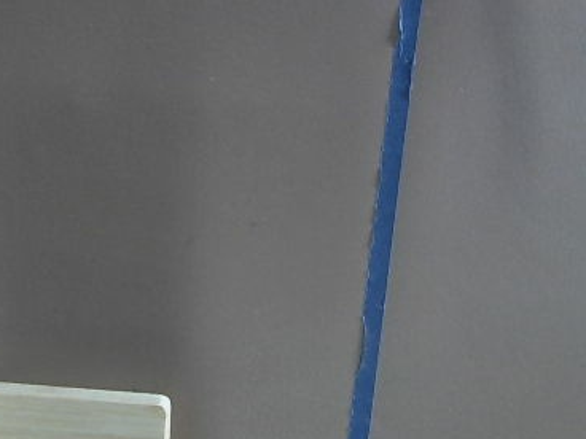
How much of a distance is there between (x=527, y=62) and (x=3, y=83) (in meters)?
0.254

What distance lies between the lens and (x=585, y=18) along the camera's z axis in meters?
0.360

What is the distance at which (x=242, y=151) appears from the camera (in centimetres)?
35.9

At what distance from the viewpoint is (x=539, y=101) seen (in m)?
0.363

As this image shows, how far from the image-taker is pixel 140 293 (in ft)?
1.190

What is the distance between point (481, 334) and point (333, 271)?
79mm

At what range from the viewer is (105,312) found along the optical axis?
0.363 m

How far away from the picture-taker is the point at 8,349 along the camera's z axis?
0.362 m

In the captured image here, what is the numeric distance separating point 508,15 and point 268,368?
0.679ft

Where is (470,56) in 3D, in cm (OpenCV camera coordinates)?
(8.5, -7.8, 35.9)

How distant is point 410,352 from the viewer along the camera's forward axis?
0.371m

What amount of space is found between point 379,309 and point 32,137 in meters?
0.191

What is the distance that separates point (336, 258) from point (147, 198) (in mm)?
98

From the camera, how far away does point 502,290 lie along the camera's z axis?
0.370 metres

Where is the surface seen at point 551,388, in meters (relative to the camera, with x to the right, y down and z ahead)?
(0.127, 0.083, 0.376)

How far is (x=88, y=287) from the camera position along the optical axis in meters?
0.361

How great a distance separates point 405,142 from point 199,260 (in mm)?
116

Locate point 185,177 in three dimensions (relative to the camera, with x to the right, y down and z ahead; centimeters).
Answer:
(-5.3, -2.1, 35.9)
